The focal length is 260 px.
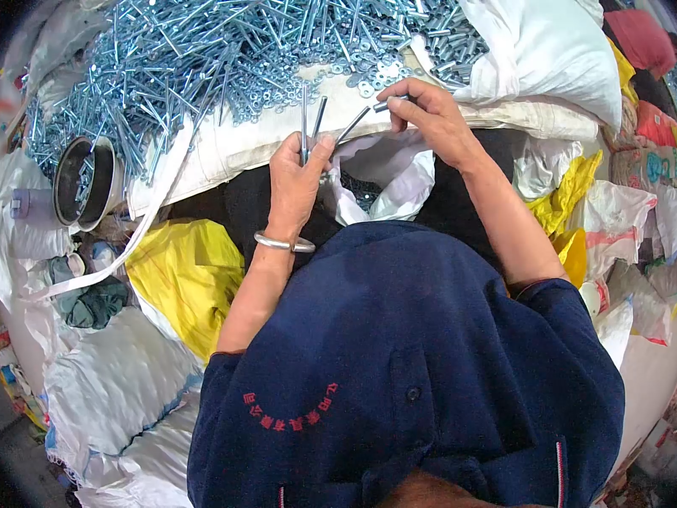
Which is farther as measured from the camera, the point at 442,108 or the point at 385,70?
the point at 385,70

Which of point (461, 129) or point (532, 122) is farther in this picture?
point (532, 122)

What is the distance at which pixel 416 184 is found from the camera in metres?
0.534

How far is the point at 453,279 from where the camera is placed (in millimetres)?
255

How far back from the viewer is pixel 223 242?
0.565 m

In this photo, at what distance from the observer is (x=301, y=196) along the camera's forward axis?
0.979ft

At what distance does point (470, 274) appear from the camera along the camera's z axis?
0.262m

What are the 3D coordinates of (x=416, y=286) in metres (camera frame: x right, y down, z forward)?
(0.079, 0.033, 0.256)

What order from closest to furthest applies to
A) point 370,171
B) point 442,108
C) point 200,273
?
1. point 442,108
2. point 200,273
3. point 370,171

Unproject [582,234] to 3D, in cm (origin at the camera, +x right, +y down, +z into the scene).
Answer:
(60.5, -4.7, 43.2)

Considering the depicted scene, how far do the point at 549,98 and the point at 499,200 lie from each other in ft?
1.233

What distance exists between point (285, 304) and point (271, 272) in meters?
0.044

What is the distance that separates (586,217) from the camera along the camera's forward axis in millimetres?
494

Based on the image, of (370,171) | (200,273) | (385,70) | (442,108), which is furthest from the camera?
(370,171)

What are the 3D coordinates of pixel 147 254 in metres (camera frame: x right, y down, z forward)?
(-0.471, 0.002, 0.514)

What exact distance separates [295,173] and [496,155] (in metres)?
0.523

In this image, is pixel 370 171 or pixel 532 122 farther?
pixel 370 171

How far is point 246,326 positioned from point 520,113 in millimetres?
591

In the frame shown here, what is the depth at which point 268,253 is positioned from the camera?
31.3cm

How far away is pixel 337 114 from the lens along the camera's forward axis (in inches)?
14.82

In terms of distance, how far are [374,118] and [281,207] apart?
0.221 meters

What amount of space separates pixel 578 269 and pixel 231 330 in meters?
0.774

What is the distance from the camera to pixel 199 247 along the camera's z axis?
1.768 ft
